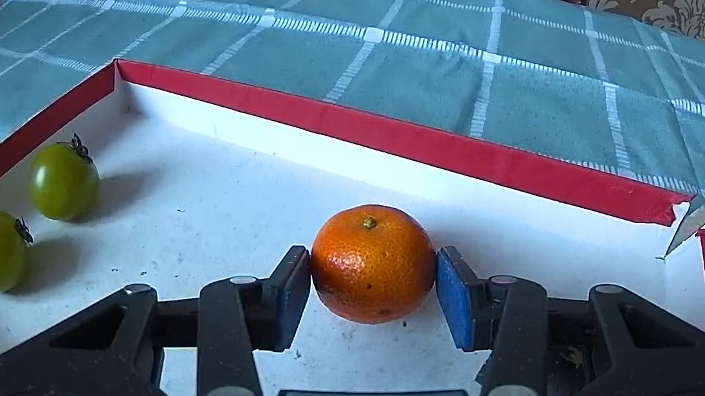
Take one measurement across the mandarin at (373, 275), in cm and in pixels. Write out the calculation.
True size: about 3.5 cm
Edge pixels: (371, 204), (375, 324)
Size in the image = sqrt((375 - 371)^2 + (324 - 204)^2) = 120 px
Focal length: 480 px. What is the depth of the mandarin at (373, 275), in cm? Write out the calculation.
Distance from the camera = focal length * true size / size in the image = 480 * 3.5 / 120 = 14.0 cm
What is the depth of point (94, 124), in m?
0.240
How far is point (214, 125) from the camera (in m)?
0.241
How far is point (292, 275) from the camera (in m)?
0.111
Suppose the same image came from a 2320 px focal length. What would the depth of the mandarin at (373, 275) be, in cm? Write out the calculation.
Distance from the camera = focal length * true size / size in the image = 2320 * 3.5 / 120 = 67.7 cm
